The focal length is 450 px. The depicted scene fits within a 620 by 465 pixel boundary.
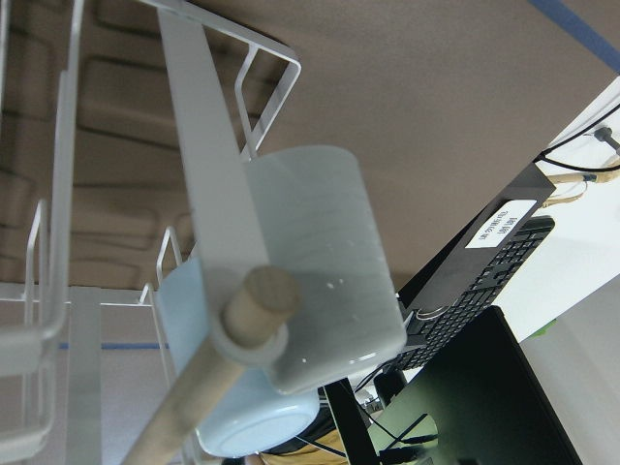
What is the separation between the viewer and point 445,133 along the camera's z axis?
34.8cm

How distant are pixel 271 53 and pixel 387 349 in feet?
0.568

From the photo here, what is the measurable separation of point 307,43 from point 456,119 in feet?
0.465

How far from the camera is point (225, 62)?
24.6 centimetres

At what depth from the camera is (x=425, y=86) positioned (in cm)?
30.7

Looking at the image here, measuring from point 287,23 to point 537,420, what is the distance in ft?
1.376

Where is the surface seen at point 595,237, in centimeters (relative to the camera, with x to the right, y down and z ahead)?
(50.6, 1.2, 79.6)

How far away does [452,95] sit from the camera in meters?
0.321

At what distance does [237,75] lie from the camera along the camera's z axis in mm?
253

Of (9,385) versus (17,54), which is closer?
(17,54)

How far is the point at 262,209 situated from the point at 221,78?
10.4cm

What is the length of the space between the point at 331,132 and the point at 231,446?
20.5cm

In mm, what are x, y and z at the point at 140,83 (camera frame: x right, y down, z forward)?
(-91, -79, 241)

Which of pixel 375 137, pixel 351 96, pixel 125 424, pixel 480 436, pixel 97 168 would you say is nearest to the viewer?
pixel 97 168

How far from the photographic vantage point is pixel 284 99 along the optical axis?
0.900 feet

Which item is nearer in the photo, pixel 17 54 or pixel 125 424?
pixel 17 54

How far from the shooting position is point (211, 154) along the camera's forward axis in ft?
0.515

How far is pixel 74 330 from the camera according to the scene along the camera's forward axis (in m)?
0.322

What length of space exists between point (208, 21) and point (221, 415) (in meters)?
0.186

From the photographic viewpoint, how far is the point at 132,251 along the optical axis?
1.102 feet

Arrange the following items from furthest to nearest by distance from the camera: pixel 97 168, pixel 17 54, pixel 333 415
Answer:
1. pixel 333 415
2. pixel 97 168
3. pixel 17 54

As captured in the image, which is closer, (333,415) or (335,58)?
(335,58)

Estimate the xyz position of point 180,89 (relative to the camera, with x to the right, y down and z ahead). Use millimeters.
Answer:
(-51, -55, 175)
